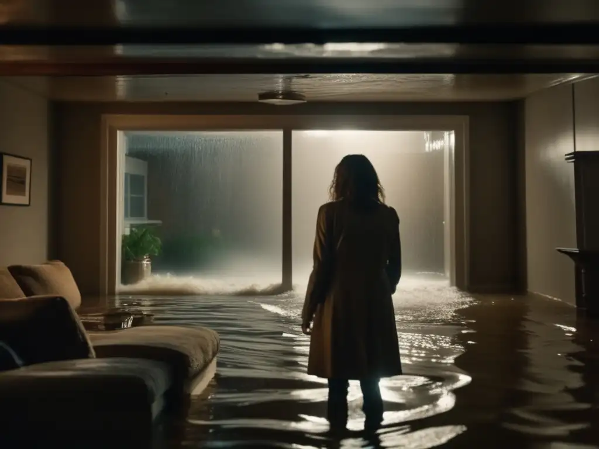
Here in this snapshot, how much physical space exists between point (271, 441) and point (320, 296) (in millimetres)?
727

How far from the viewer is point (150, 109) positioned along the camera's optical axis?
10.3 metres

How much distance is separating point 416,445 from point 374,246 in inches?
37.6

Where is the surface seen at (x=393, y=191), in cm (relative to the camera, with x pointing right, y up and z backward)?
(145, 51, -1128)

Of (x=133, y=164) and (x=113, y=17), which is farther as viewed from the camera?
(x=133, y=164)

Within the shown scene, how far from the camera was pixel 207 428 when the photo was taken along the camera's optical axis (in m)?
3.66

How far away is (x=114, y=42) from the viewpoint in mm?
6363

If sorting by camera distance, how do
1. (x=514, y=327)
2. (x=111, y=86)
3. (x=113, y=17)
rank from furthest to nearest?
(x=111, y=86) > (x=514, y=327) > (x=113, y=17)

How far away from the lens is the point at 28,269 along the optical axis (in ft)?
21.5

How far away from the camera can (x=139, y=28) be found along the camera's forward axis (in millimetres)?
6188

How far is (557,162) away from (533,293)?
1891mm

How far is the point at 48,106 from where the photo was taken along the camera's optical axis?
9.96 metres

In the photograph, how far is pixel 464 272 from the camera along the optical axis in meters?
10.4

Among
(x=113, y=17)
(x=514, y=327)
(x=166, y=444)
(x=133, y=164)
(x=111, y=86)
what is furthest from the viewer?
(x=133, y=164)

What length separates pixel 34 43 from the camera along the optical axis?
6.32 meters

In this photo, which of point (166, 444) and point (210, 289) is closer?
point (166, 444)

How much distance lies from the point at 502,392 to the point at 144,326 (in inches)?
94.3

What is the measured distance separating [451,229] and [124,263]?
187 inches

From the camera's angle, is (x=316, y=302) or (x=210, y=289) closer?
(x=316, y=302)

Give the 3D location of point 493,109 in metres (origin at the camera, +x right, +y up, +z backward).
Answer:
(2.76, 1.65, -10.45)

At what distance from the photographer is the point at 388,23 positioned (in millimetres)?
5910

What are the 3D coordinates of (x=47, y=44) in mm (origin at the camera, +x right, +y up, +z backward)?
(-2184, 1565, -6367)

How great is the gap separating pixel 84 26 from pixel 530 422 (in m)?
4.64
